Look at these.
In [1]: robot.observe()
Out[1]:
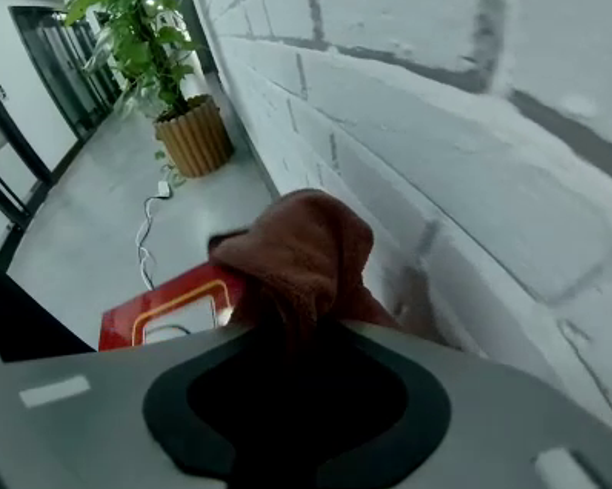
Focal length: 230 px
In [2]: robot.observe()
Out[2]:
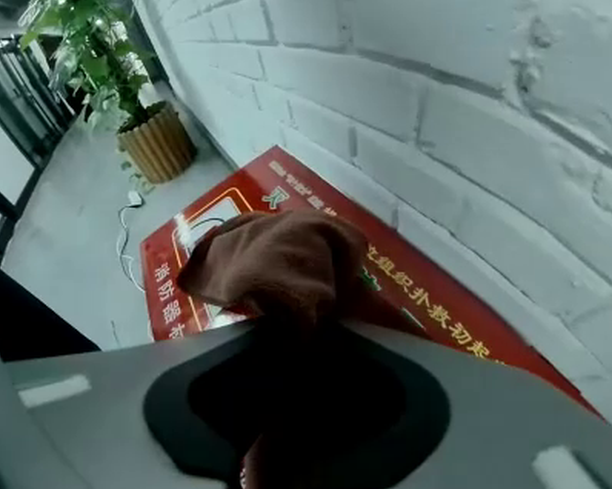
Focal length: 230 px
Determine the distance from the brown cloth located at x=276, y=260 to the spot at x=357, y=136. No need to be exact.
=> approximately 14 cm
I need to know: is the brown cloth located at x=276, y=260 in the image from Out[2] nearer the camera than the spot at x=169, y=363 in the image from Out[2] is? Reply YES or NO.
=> NO
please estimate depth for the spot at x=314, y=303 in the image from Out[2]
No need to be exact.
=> approximately 10 cm
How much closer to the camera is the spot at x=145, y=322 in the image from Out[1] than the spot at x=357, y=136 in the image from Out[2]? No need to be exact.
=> 5 cm
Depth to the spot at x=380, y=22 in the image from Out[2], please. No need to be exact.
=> approximately 9 cm
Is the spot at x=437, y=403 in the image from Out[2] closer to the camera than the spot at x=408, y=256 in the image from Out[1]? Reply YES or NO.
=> YES
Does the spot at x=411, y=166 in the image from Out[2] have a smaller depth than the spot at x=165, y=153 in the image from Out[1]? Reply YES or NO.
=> YES
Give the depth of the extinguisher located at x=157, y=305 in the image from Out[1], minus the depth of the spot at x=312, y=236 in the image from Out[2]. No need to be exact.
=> 4 cm
